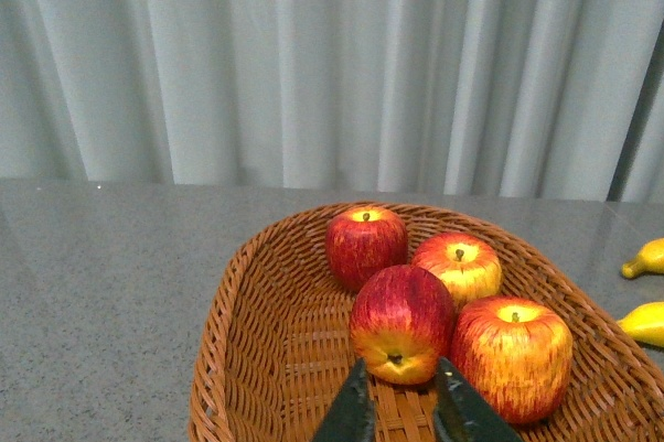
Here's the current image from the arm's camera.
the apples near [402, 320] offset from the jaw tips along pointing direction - 5.1 in.
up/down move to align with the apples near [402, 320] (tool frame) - 3.3 in down.
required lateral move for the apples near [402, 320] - Right.
